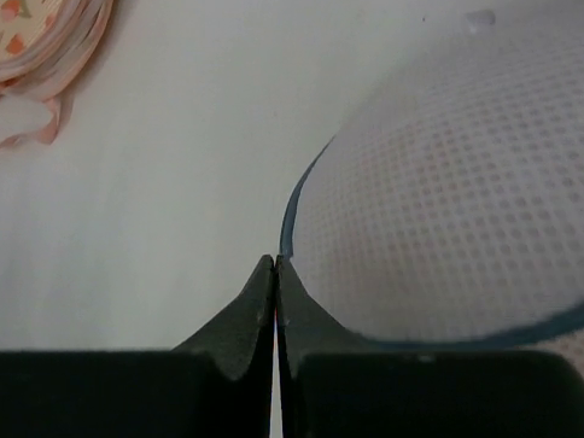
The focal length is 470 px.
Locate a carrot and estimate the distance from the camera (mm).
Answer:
I can't tell, because I don't see any carrot.
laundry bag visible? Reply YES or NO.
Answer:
YES.
